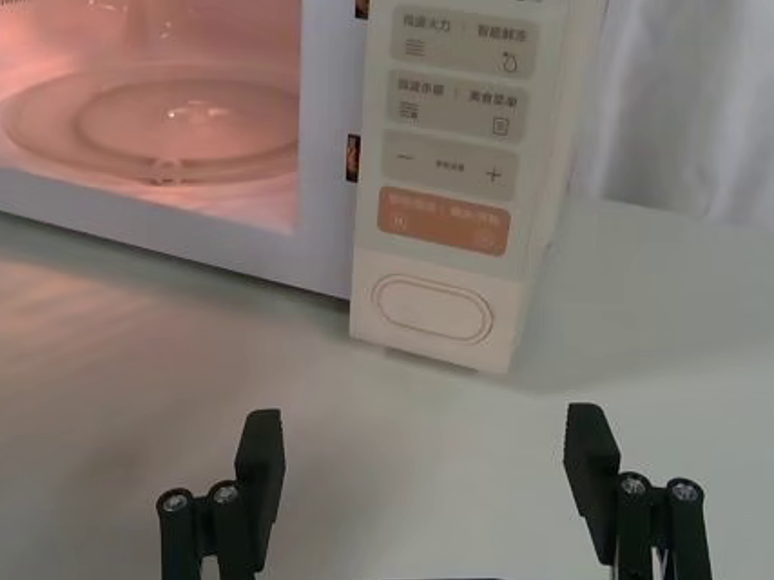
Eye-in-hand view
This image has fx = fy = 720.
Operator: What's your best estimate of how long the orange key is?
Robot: Looks like 5.8 cm.
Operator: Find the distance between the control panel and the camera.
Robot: Estimated at 33.4 cm.
